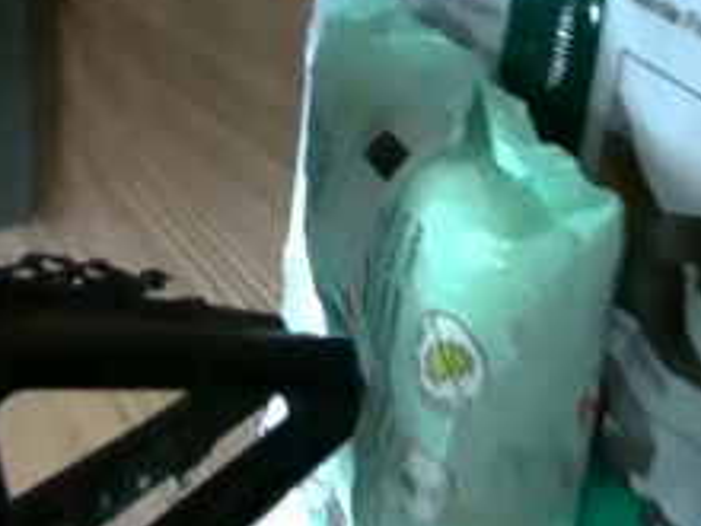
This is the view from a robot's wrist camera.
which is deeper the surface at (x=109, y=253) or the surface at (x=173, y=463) the surface at (x=109, y=253)
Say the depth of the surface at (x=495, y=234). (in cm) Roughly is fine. 13 centimeters
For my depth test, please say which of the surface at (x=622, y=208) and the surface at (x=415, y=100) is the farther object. the surface at (x=415, y=100)
